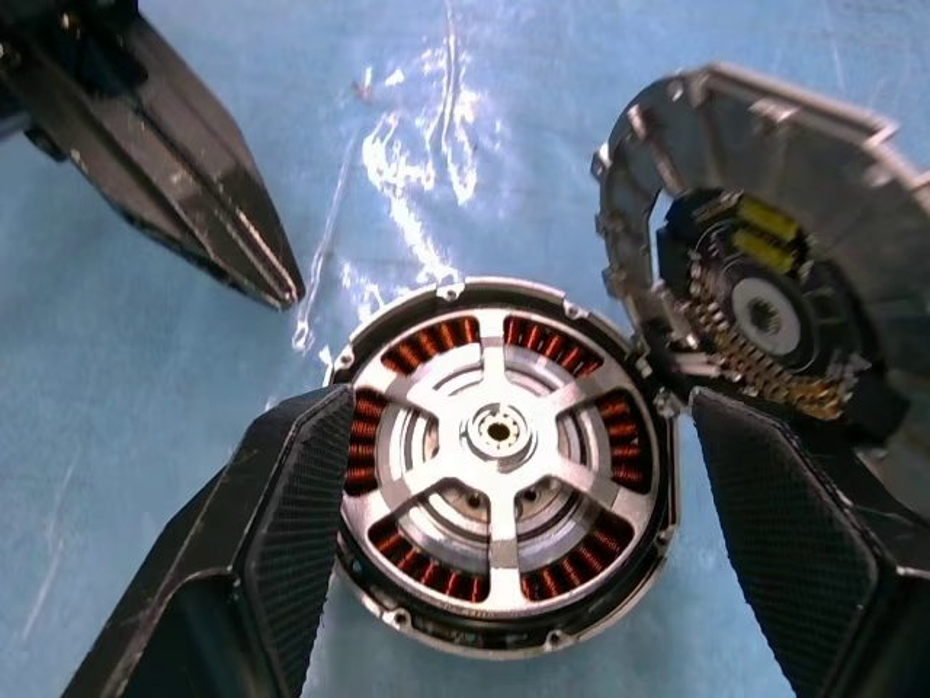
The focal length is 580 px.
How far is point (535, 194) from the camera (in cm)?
21.6
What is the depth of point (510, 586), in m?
0.133
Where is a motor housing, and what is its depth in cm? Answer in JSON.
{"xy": [583, 628], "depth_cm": 12.8}
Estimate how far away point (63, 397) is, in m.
0.170
